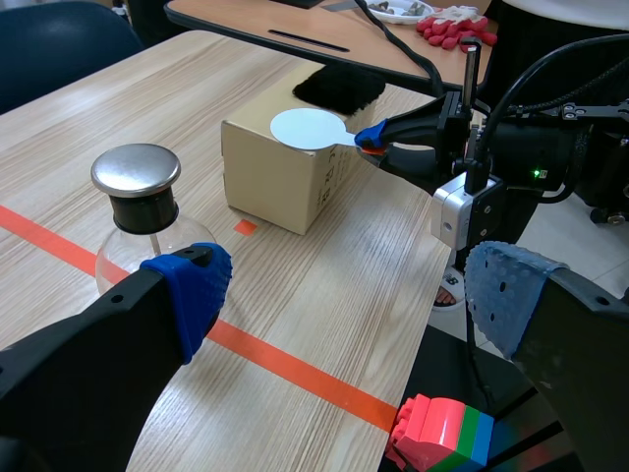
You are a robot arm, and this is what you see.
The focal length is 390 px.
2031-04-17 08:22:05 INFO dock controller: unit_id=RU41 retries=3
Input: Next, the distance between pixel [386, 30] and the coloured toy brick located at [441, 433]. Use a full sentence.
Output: Measured in 3D, the distance from pixel [386, 30] to the coloured toy brick located at [441, 433] is 31.0 inches.
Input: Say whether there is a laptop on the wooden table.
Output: No, there is no laptop on the wooden table.
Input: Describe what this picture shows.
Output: A black gripper with blue-covered fingertips is near a clear container with a metal-topped lid on a wooden table, while another robot arm holds a white, round-ended object beside a cardboard box.
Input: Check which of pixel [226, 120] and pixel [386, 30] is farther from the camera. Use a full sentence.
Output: Between pixel [226, 120] and pixel [386, 30], the one lying at greater depth is pixel [386, 30].
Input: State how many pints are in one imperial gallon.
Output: 8 pints
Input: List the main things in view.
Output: Cardboard box, clear container, robot arm, gripper fingers, colourful blocks, tables, red-and-white gloves
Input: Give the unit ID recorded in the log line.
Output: RU41
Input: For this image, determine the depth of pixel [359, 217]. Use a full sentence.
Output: The camera sees pixel [359, 217] at a depth of 17.2 inches.
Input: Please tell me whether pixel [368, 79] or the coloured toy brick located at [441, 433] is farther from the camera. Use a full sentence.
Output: Comparing pixel [368, 79] with the coloured toy brick located at [441, 433], the object at greater depth is pixel [368, 79].
